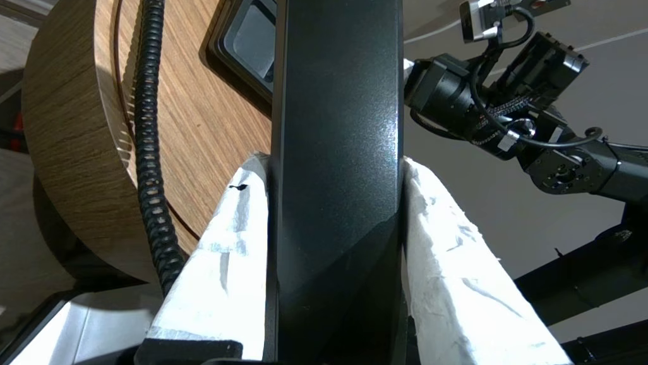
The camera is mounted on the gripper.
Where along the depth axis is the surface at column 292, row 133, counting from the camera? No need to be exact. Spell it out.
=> ten centimetres
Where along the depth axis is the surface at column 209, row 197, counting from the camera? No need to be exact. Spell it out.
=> thirty-four centimetres
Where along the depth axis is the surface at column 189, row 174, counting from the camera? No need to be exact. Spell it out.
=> thirty-two centimetres
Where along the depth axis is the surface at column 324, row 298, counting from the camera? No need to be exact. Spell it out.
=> ten centimetres
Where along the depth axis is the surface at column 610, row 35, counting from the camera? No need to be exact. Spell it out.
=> ninety-two centimetres
